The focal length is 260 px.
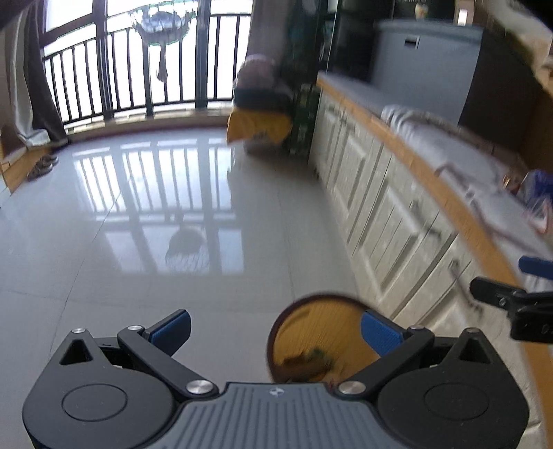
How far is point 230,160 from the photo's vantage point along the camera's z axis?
1375 millimetres

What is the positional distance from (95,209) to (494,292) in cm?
136.5

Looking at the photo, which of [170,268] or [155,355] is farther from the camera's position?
[170,268]

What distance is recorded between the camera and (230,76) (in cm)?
156.0

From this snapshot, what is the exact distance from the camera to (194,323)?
692 millimetres

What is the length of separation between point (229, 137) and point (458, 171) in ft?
3.95

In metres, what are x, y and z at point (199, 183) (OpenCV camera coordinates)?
(-0.370, -0.333, 1.191)

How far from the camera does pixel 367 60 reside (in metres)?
0.94

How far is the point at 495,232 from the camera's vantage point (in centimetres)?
24.7

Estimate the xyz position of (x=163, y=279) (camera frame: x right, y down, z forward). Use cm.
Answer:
(-36.7, 9.1, 78.6)

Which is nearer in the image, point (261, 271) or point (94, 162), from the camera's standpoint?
point (261, 271)

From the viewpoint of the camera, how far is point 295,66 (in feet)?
4.32

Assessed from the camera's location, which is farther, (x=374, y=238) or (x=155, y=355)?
(x=374, y=238)

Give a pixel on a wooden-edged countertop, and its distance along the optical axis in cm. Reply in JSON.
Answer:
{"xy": [460, 210], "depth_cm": 31.7}

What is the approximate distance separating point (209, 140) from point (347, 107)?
109.6cm

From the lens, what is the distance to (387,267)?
0.61 m

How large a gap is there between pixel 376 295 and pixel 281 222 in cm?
51.0

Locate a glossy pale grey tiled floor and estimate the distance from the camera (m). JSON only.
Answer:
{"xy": [145, 248], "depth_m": 0.869}

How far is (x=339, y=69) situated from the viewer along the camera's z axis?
1016mm
